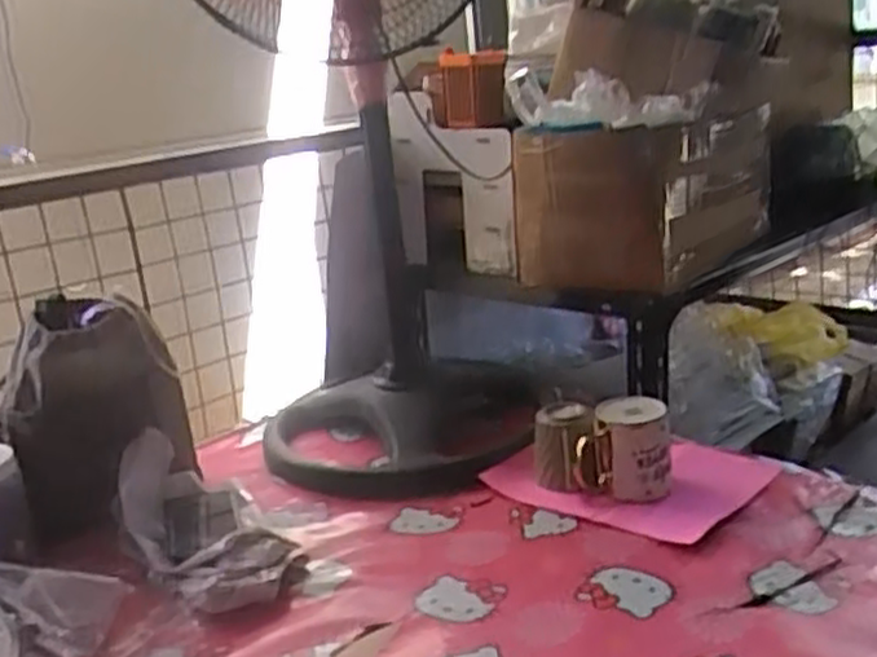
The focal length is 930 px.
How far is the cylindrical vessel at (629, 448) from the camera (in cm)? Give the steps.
Edges: (633, 395), (633, 502)
Physical size ≈ 11.8 cm
Apparent size = 502 - 395 = 107 px
Distance from the camera = focal length * physical size / apparent size = 930 * 11.8 / 107 = 102.6 cm
